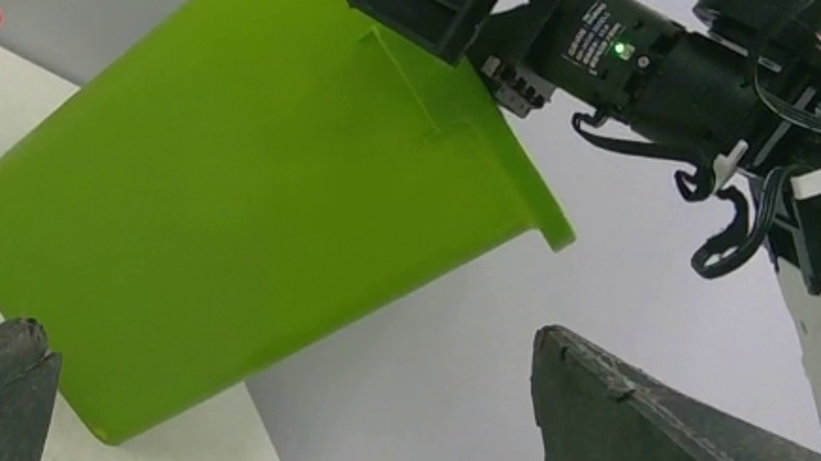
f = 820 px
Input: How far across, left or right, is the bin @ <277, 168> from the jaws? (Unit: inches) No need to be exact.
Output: 1 inch to the left
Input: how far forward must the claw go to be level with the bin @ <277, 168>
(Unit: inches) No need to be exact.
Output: 12 inches
